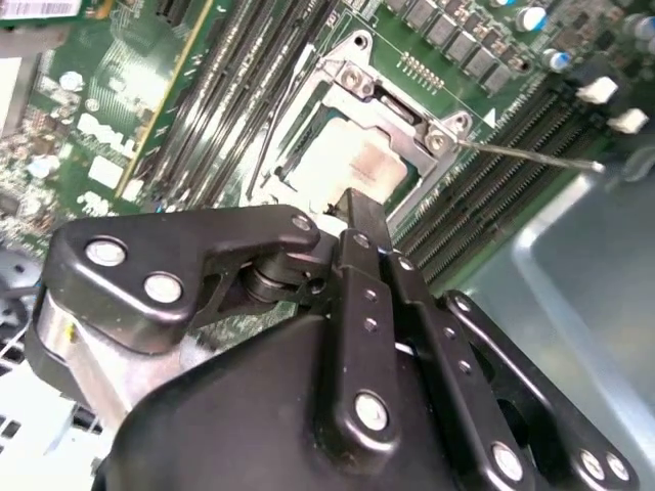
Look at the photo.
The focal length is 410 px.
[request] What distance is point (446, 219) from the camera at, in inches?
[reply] Its depth is about 8.0 in.
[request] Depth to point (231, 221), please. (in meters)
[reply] I'd estimate 0.098 m.
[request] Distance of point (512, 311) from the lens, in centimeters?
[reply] Estimated at 18.6 cm.
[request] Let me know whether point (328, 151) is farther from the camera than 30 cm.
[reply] no
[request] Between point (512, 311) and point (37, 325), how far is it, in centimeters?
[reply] About 17.9 cm, straight-line.
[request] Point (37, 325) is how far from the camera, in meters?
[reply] 0.076 m or so.
